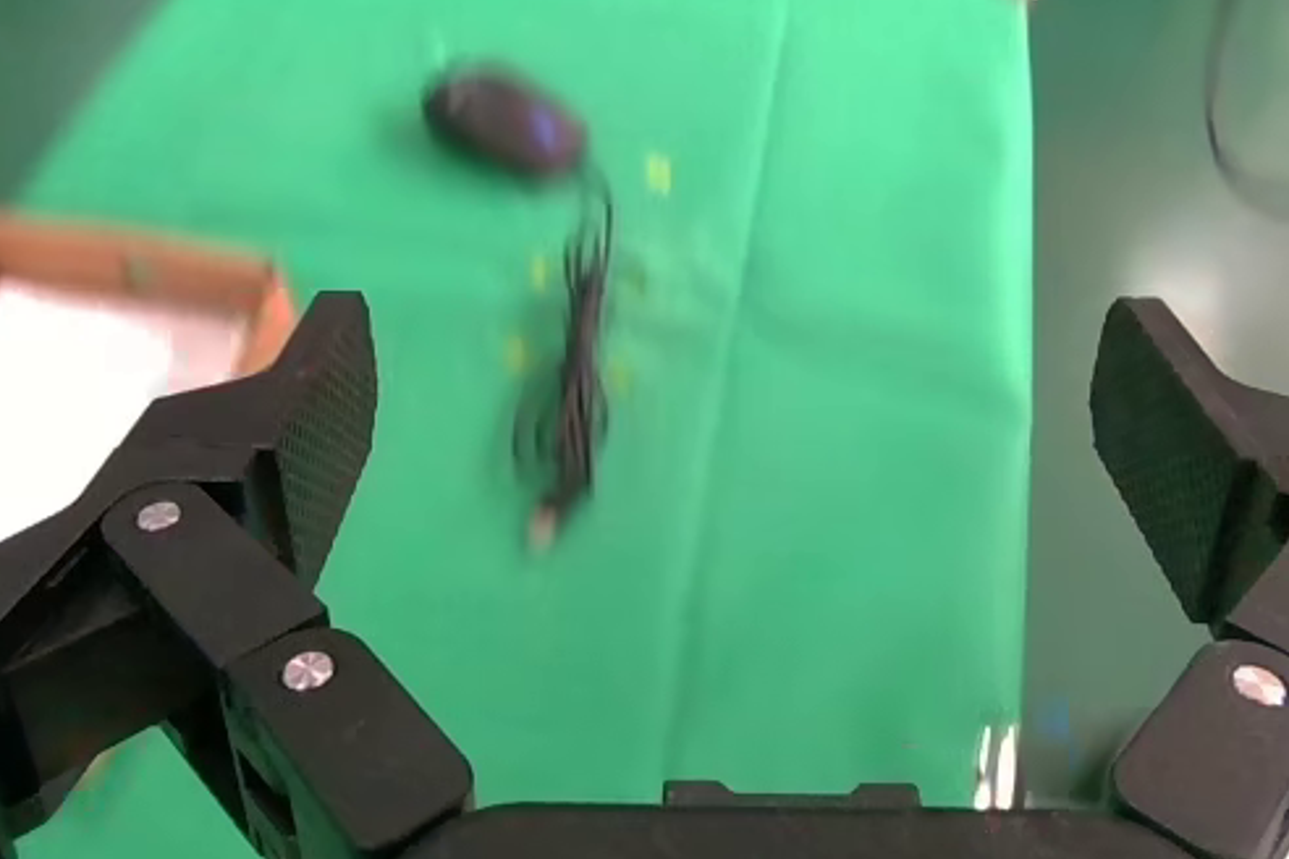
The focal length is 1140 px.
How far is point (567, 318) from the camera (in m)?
0.62
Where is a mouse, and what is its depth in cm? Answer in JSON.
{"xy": [504, 116], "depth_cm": 67.8}
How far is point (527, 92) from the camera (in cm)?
69.0
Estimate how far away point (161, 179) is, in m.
0.67
